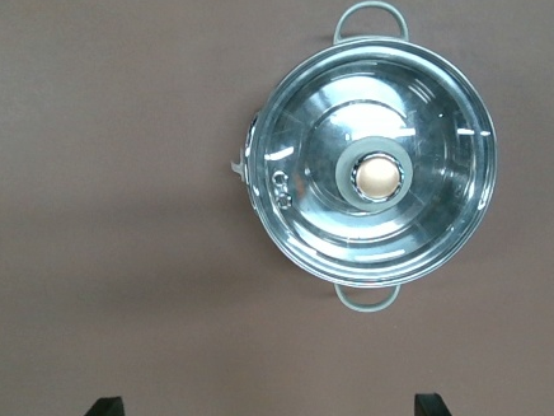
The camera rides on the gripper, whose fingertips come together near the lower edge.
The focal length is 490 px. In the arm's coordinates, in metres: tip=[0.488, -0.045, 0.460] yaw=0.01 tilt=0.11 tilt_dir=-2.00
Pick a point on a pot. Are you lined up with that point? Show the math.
Pot: at (366, 168)
Going straight down, the gripper lands at: (305, 203)
Error right in the image ≈ 0.056 m
Error up in the image ≈ 0.048 m
Image right, in the arm's axes = (cos(yaw), sin(yaw)) = (cos(0.01), sin(0.01)) = (1.000, 0.010)
Image up, in the arm's axes = (-sin(yaw), cos(yaw)) = (-0.010, 1.000)
Move = error right · image right + error up · image up = 0.056 · (1.000, 0.010) + 0.048 · (-0.010, 1.000) = (0.056, 0.049) m
Target = tip + move = (0.488, -0.045) + (0.056, 0.049) = (0.544, 0.004) m
Distance to move = √(0.056² + 0.049²) = 0.074 m
Lined up (within 0.02 m)? 0.074 ≥ 0.02, so no
